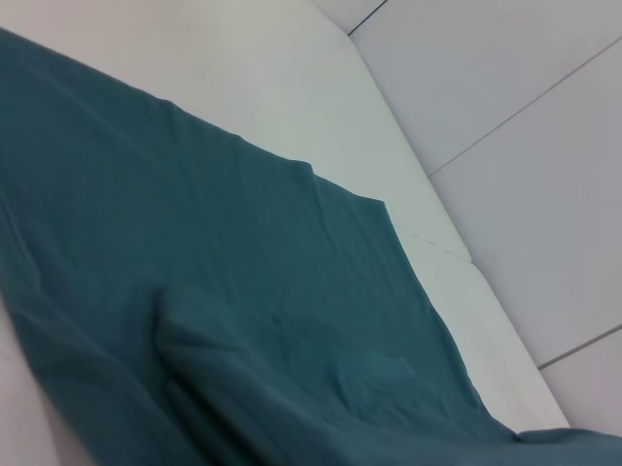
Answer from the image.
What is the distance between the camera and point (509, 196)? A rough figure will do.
It's 39 inches away.

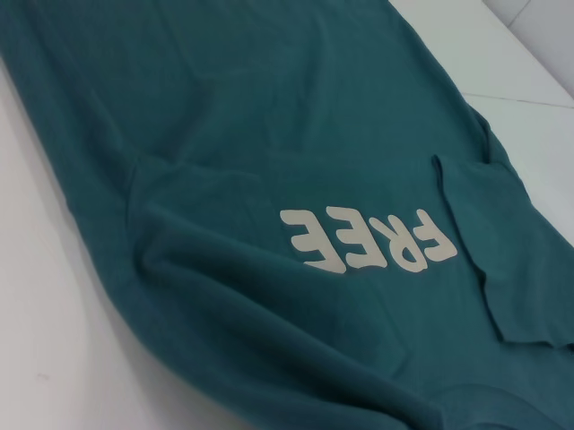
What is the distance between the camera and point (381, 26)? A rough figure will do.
It's 26 inches away.

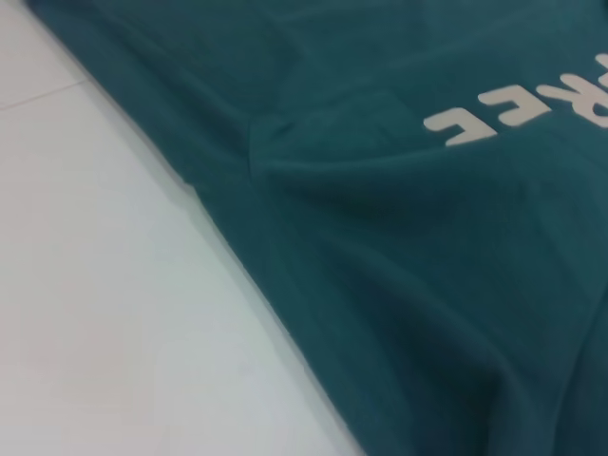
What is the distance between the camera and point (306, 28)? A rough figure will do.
It's 16 inches away.

